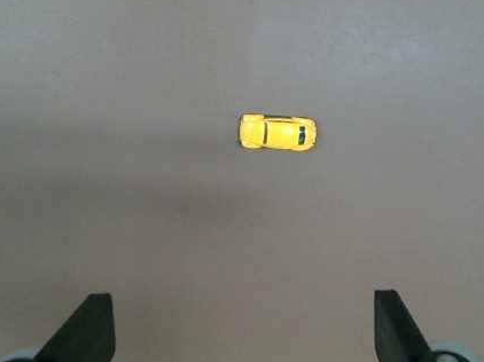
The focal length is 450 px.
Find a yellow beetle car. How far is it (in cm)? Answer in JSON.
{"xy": [260, 132], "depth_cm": 59.5}
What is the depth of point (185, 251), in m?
0.66
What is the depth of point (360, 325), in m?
0.66
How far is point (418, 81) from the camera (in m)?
0.61
